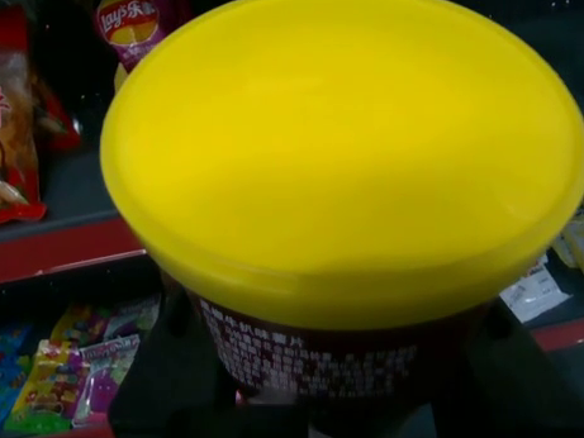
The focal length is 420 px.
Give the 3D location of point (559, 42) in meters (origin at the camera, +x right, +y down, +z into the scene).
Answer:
(0.358, -0.236, 0.550)

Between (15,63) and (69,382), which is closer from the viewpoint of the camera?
(15,63)

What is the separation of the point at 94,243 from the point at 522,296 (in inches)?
26.37

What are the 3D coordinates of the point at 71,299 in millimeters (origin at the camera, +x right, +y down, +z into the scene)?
(-455, 166, 844)

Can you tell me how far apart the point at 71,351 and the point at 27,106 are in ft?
1.539

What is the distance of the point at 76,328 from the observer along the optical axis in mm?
782

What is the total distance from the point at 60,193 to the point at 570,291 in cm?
81.0

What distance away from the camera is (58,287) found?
826 millimetres

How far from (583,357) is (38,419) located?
46.93 inches

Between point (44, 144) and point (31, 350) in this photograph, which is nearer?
point (44, 144)

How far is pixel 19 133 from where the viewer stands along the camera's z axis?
431 millimetres

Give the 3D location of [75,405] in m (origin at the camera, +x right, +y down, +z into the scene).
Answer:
(-0.356, 0.307, 0.666)

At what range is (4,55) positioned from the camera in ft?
1.490

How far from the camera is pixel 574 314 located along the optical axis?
697 mm

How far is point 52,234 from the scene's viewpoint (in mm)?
378

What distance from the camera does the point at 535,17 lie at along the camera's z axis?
614 mm

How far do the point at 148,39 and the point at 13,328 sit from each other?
66.0 centimetres

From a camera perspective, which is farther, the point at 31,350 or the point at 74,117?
the point at 31,350

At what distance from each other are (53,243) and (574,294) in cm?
80.6

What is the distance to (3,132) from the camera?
0.415 metres

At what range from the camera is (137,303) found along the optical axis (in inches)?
32.47
